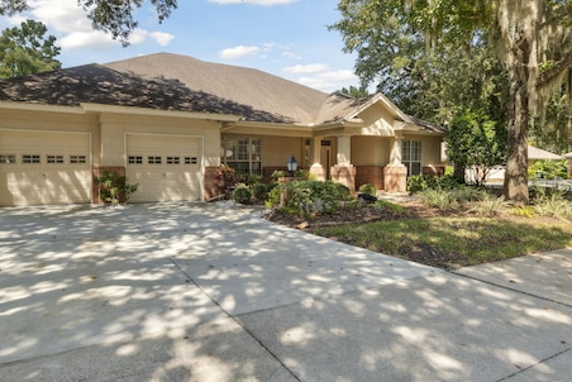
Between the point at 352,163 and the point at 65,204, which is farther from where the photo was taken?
the point at 352,163

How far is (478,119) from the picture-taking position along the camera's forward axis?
1315 centimetres

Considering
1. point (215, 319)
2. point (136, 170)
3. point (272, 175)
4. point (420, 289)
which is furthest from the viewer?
point (272, 175)

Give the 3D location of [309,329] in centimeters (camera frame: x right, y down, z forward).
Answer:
(19, 126, 324)

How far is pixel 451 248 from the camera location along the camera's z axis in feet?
20.8

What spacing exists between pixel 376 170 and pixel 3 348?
51.4 ft

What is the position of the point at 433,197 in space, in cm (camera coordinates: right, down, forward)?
(459, 17, 1134)

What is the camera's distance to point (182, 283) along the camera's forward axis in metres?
4.22

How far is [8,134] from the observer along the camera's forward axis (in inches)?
378

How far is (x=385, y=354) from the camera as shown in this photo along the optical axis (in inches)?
114

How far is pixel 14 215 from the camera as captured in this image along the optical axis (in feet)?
27.6

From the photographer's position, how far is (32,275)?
4.28 meters

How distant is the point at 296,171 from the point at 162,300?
12.2m

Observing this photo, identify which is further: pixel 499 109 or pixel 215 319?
pixel 499 109

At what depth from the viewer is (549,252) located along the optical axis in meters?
6.41

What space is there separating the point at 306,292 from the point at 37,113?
34.6 ft

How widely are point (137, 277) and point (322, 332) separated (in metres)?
2.57

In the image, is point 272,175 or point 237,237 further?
point 272,175

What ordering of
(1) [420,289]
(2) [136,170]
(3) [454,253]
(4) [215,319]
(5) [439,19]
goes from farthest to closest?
(2) [136,170]
(5) [439,19]
(3) [454,253]
(1) [420,289]
(4) [215,319]

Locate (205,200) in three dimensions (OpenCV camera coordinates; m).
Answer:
(-3.03, 0.33, 12.31)

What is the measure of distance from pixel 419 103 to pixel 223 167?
46.8 feet

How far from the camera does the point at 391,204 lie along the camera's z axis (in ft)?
35.0

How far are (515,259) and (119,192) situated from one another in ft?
34.1
